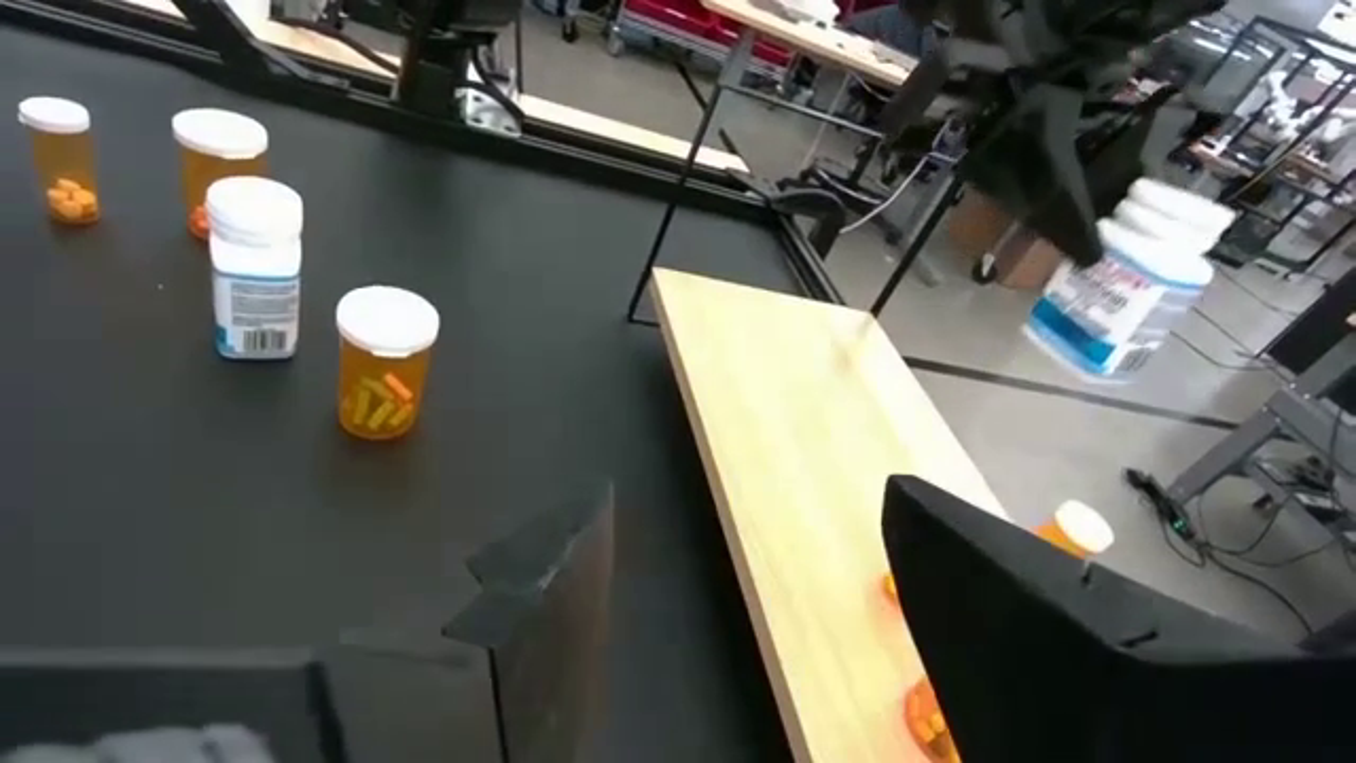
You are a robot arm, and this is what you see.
Checking: how far is the large white cap at 54,115 from my camera right now?
Answer:
It's roughly 348 millimetres from the lens.
I'm curious how long the bottle at 251,202 is.
Answer:
Somewhere around 90 millimetres.
